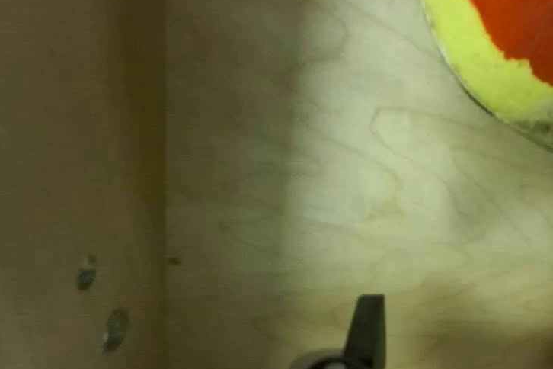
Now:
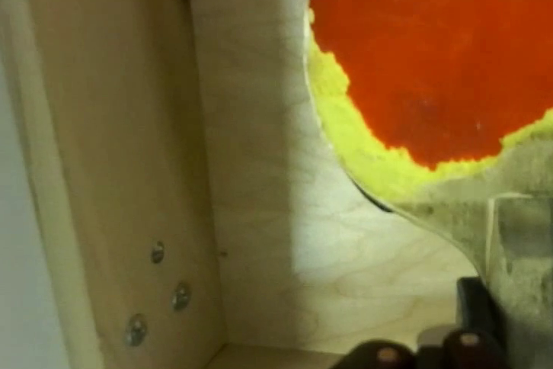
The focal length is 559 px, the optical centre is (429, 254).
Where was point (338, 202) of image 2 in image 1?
[355, 207]
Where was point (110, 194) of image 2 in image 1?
[18, 187]
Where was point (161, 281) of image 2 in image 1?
[88, 316]
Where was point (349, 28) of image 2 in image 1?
out of view
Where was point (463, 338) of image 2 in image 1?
on the gripper
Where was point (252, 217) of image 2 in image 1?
[225, 215]
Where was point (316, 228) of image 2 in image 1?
[318, 239]
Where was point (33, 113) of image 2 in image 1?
out of view
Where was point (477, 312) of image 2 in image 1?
on the gripper
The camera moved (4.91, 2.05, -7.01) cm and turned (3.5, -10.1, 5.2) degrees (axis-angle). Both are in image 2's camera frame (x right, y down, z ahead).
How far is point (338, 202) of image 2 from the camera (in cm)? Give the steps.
Match in image 1: (355, 207)
Lens distortion: small
Corrected for the turn = (355, 207) rotated by (-3.5, 10.1, -5.2) degrees = (452, 244)
Parallax in x = 452 - 338 = 114 px
Pixels from centre = 452 - 429 = 23 px
Depth = (focal length × move right - pixels from centre × move ahead) / parallax = (559 × 4.91 - 23 × (-7.01)) / 114 = (2744.69 - (-161.23)) / 114 = 2905.92 / 114 = 25.5 cm
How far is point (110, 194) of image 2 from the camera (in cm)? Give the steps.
Match in image 1: (18, 187)
Lens distortion: small
Corrected for the turn = (18, 187) rotated by (-3.5, 10.1, -5.2) degrees = (152, 256)
Parallax in y = 256 - 194 = 62 px
Pixels from centre = 256 - 254 = 2 px
Depth = (focal length × move down - pixels from centre × move ahead) / parallax = (559 × 2.05 - 2 × (-7.01)) / 62 = (1145.95 - (-14.02)) / 62 = 1159.97 / 62 = 18.7 cm
